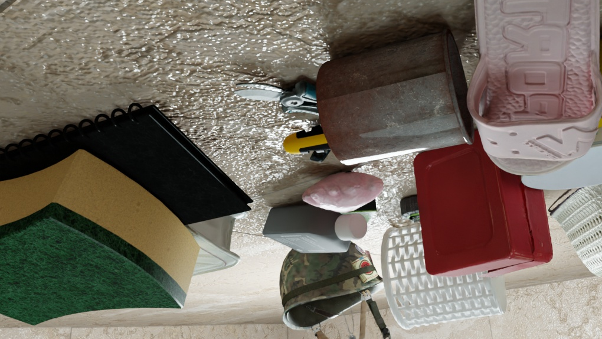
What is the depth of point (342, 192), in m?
0.68
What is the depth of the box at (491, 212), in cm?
63.8
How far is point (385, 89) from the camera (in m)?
0.40
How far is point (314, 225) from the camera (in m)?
0.78
